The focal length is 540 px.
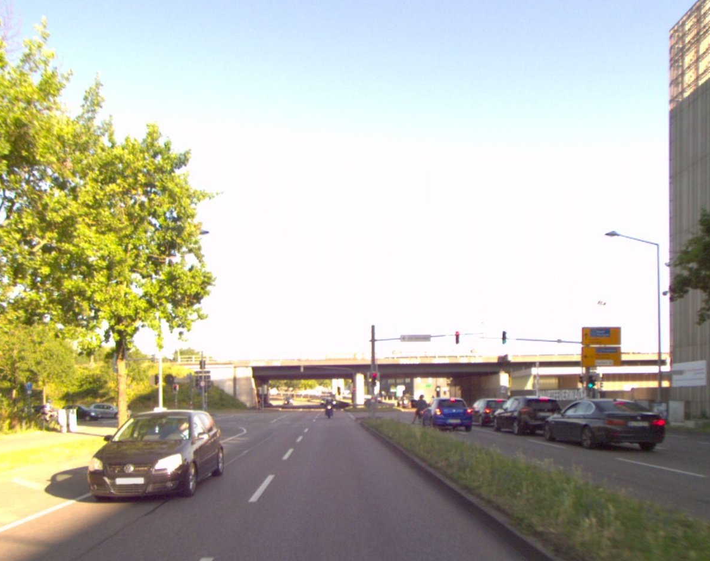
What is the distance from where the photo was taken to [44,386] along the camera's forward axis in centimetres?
7216

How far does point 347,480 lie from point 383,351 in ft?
216

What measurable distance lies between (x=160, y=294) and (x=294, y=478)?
11667 mm

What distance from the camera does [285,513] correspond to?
7428 millimetres

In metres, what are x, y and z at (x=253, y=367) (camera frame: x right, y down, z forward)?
(-14.91, 12.69, 77.06)

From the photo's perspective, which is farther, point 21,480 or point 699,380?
point 699,380

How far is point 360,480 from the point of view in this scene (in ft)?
33.8

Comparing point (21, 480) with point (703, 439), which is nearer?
point (21, 480)

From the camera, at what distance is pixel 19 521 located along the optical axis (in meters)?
7.20

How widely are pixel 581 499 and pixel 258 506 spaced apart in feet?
15.5

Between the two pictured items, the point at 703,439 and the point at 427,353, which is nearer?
the point at 703,439

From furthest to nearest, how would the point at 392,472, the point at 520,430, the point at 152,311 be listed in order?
the point at 152,311 → the point at 520,430 → the point at 392,472

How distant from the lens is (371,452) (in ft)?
50.6

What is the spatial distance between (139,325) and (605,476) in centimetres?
2015

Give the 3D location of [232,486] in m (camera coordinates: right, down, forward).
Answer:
(-2.47, 4.07, 10.10)

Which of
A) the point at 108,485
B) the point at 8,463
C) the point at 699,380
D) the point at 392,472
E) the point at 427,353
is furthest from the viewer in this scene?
the point at 427,353

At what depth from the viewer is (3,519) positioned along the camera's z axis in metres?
7.42

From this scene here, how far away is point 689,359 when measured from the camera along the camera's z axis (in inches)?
1467

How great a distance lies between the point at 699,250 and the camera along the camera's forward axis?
23613mm

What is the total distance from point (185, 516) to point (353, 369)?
72066 millimetres

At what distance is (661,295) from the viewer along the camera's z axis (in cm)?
2957

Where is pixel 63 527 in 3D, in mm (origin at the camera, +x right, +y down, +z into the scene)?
(-4116, 3417, 6868)

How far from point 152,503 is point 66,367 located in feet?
208
